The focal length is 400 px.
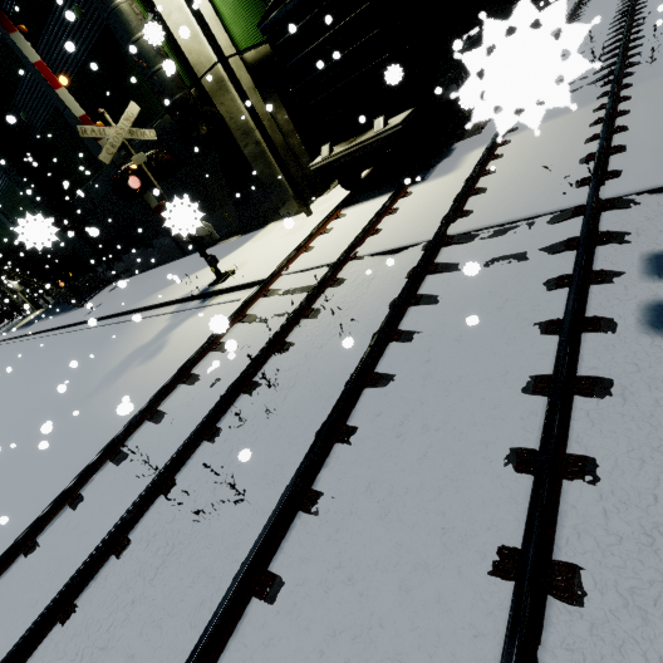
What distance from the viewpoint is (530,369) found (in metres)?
3.86

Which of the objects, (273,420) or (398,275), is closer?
(273,420)

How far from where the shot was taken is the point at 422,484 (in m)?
3.52

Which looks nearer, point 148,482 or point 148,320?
point 148,482

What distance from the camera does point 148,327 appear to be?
42.3 ft

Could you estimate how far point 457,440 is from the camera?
12.1 ft

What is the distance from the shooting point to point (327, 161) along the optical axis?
10.5 metres

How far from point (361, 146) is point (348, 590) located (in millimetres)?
9352

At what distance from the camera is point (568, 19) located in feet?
52.9

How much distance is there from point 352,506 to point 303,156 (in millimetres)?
12986

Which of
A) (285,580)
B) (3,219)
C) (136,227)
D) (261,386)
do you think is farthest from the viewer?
(3,219)

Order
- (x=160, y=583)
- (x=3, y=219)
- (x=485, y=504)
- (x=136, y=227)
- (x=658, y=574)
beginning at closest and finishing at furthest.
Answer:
(x=658, y=574) < (x=485, y=504) < (x=160, y=583) < (x=136, y=227) < (x=3, y=219)

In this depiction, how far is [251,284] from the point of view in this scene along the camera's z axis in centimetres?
1031

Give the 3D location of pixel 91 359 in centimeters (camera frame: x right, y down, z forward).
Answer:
(-829, 96, 1331)

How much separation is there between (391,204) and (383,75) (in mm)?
3102

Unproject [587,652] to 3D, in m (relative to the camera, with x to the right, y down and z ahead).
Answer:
(1.35, 1.70, 2.27)

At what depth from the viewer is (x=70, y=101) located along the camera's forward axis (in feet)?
29.3

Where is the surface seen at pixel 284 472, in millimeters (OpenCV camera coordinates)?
(-526, 1525, 4367)

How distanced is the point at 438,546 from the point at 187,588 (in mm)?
2443

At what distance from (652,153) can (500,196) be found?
197 centimetres

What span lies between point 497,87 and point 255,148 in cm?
1339

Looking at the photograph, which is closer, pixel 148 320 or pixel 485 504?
pixel 485 504

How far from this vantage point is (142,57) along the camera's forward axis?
10674 mm
